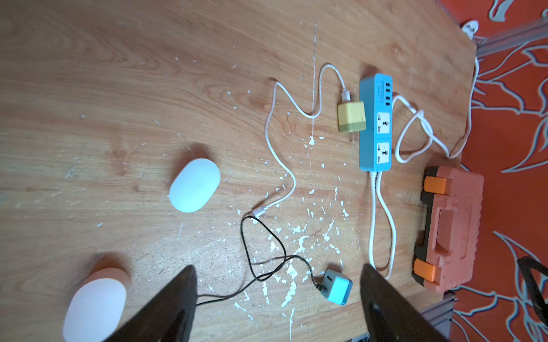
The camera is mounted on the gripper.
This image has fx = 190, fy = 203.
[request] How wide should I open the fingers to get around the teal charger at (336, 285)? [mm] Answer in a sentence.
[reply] For the teal charger at (336, 285), the width is 49 millimeters.
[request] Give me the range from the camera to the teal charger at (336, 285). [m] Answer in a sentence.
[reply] The z-distance from the camera to the teal charger at (336, 285) is 0.318 meters.
